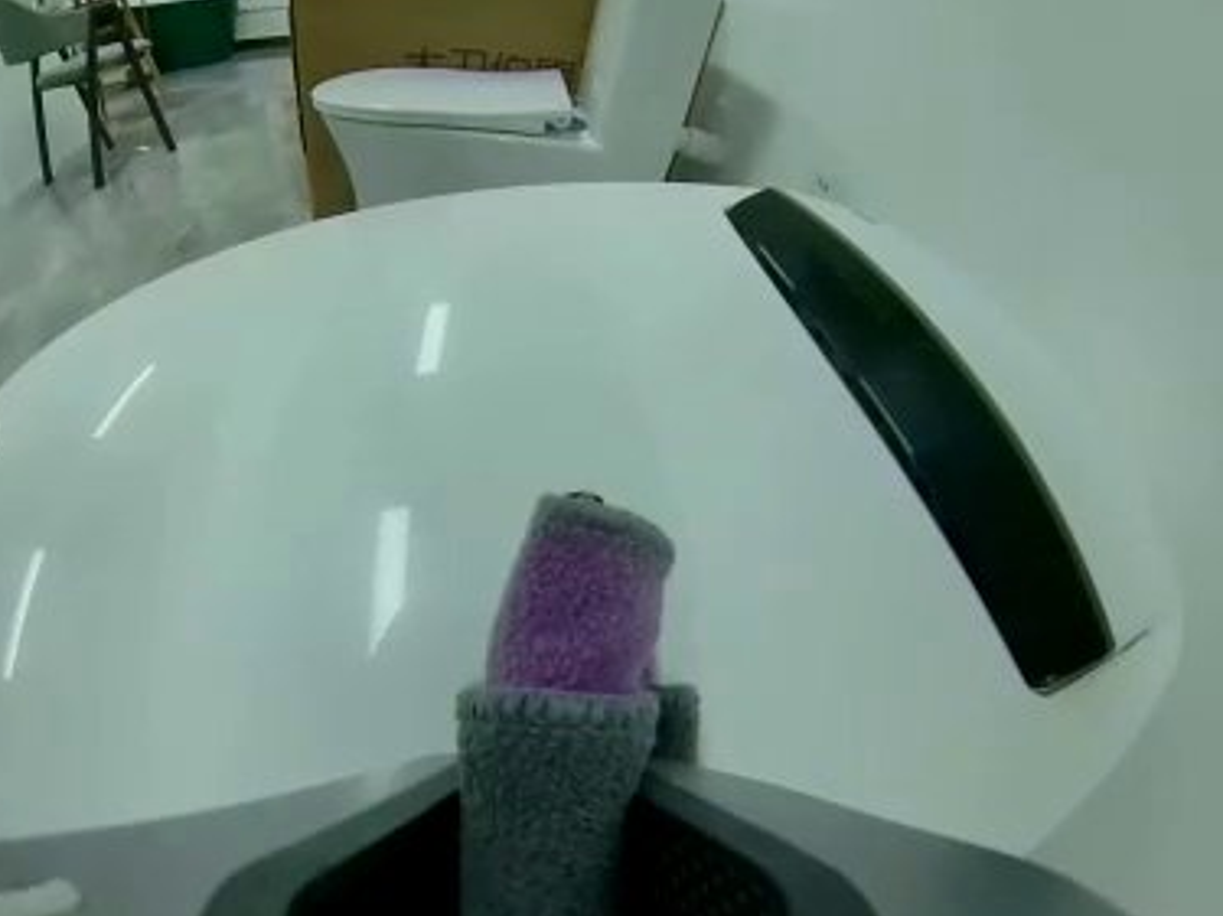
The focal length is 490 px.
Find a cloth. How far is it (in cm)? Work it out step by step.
Pixel: (585, 594)
Opposite edges: (508, 585), (659, 607)
Apparent size = sqrt((659 - 508)^2 + (607 - 585)^2) = 153 px
Physical size: about 3.0 cm
Depth = focal length * physical size / apparent size = 490 * 3.0 / 153 = 9.6 cm
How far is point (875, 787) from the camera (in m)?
0.117
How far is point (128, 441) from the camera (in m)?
0.176
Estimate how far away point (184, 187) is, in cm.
122.9
